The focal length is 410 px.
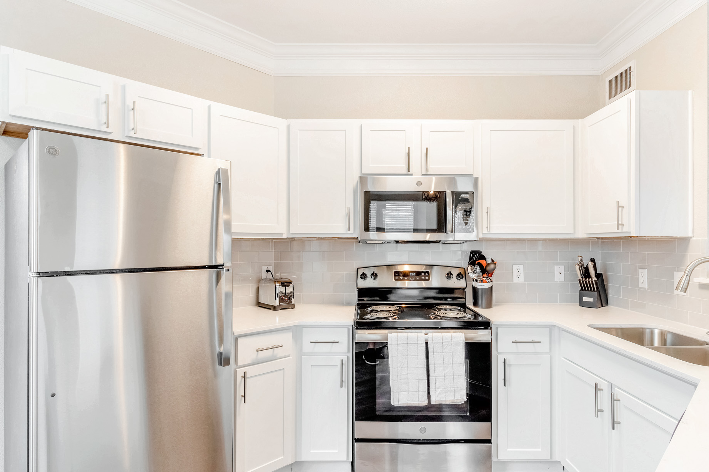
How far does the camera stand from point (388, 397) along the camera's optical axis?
7.40 ft

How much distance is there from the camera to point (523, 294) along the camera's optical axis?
286 cm

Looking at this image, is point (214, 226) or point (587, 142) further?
point (587, 142)

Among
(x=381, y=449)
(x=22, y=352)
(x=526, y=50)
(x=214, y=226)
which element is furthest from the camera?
(x=526, y=50)

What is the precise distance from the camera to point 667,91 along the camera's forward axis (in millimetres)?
2092

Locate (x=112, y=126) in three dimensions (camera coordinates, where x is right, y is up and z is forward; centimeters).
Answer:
(-107, 49, 187)

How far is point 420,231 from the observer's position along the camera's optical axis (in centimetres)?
255

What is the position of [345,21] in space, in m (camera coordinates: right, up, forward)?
(-0.05, 1.29, 2.52)

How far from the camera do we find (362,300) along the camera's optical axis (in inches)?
111

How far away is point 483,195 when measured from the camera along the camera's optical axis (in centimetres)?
260

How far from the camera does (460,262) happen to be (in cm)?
288

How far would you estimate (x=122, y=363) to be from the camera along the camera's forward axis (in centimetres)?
153

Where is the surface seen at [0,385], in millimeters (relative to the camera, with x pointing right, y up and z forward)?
(-1501, -635, 1778)

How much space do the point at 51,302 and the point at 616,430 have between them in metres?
2.27

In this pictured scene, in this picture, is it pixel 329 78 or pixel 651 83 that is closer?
pixel 651 83

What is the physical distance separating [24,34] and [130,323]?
1436 mm

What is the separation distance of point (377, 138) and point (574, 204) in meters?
1.30

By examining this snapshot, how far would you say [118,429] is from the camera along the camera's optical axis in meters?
1.52

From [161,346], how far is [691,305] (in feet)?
8.13

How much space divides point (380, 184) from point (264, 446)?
1608 millimetres

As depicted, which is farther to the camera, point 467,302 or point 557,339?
point 467,302

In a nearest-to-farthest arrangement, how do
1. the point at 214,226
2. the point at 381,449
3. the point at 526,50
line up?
the point at 214,226
the point at 381,449
the point at 526,50

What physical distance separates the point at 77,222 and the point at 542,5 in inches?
99.0
